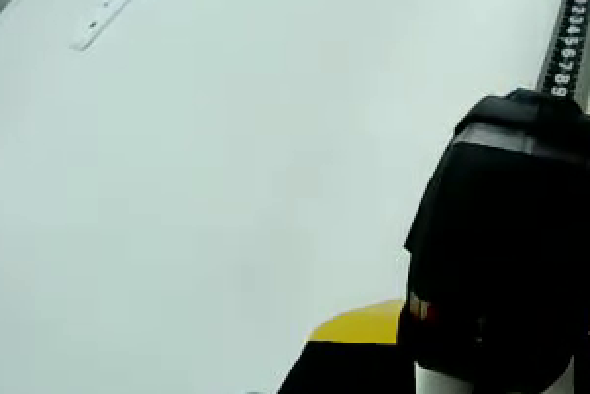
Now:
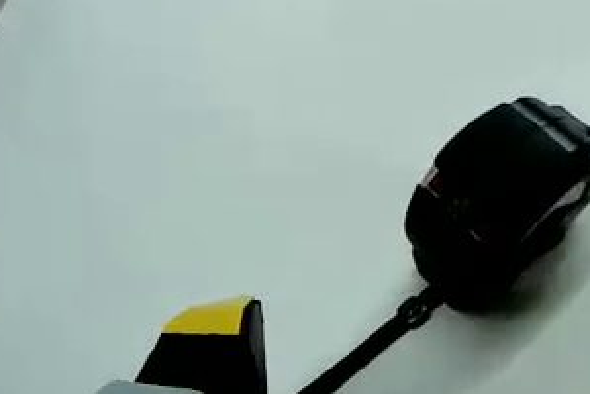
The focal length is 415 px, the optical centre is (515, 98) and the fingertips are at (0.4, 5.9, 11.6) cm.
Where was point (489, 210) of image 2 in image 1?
[533, 303]
